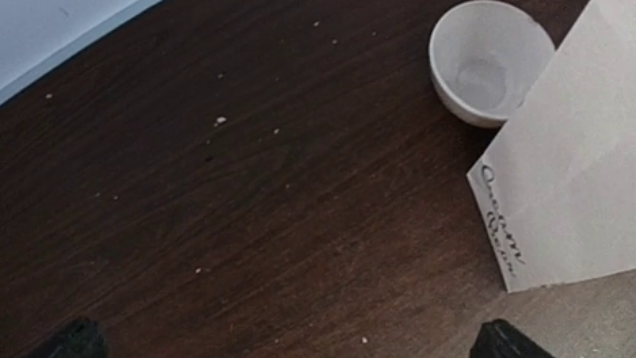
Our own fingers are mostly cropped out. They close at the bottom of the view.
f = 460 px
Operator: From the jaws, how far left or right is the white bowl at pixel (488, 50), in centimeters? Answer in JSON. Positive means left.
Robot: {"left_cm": -19}
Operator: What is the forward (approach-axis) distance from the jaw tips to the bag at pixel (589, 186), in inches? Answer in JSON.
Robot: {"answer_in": 4}
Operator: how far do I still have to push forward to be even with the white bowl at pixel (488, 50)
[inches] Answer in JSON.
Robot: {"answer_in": 13}
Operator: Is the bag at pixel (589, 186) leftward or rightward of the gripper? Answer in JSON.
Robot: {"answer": "right"}
